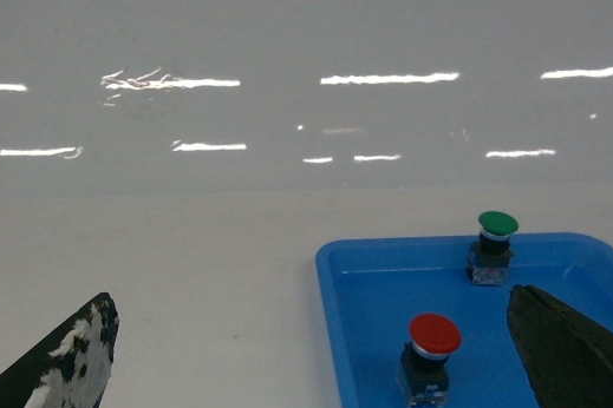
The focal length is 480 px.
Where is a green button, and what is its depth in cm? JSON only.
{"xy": [496, 223], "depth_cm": 48.6}
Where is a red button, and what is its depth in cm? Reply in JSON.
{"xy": [434, 333], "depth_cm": 35.6}
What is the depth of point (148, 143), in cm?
70.2
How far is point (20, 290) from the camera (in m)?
0.530
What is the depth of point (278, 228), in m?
0.626
